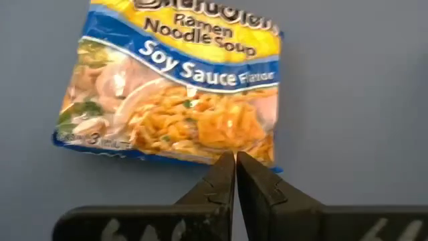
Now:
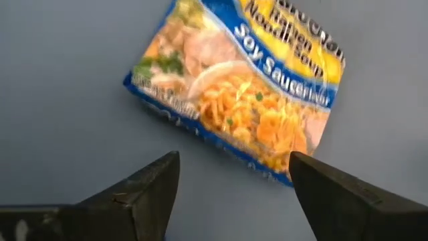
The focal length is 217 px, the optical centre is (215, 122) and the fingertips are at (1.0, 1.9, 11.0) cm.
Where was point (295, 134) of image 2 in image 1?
[243, 122]
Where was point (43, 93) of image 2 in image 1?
out of view
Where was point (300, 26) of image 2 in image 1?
[212, 18]
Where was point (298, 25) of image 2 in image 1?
[209, 18]
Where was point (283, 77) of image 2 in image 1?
[208, 74]
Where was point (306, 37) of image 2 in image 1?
[222, 25]
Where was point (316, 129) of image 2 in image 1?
[268, 106]
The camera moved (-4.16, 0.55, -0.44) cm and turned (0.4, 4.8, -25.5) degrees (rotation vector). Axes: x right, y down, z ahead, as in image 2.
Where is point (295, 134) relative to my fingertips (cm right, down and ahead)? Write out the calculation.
Match in image 1: (243, 122)
Lens distortion: small
Without the rotation = (243, 122) rotated by (-0.4, -4.8, 25.5) degrees = (222, 131)
Parallax in x = 222 - 295 = -73 px
Pixels from centre = 222 - 215 = 7 px
Depth = (focal length · move right - pixels from centre · move ahead) / parallax = (217 · (-4.16) - 7 · (-0.44)) / (-73) = (-902.72 - (-3.08)) / (-73) = -899.64 / (-73) = 12.3 cm
Right of the camera = (x - centre x) · depth / focal length = (295 - 215) · 12.3 / 217 = 4.5 cm
Down from the camera = (y - centre y) · depth / focal length = (134 - 122) · 12.3 / 217 = 0.7 cm
Offset = (right, down, depth) - fingertips = (4.5, 0.7, 12.3) - (1.0, 1.9, 11.0) = (3.5, -1.2, 1.3) cm
Between the fingers? no
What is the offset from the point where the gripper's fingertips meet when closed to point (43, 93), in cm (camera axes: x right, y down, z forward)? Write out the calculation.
Match in image 1: out of view, so can't triangulate
Depth by eye ≈ 10.2 cm
Right of the camera = (x - centre x) · depth / focal length = (43 - 215) · 10.2 / 217 = -8.1 cm
Down from the camera = (y - centre y) · depth / focal length = (93 - 122) · 10.2 / 217 = -1.4 cm
Offset = (right, down, depth) - fingertips = (-8.1, -1.4, 10.2) - (1.0, 1.9, 11.0) = (-9.1, -3.3, -0.8) cm
Between the fingers? no
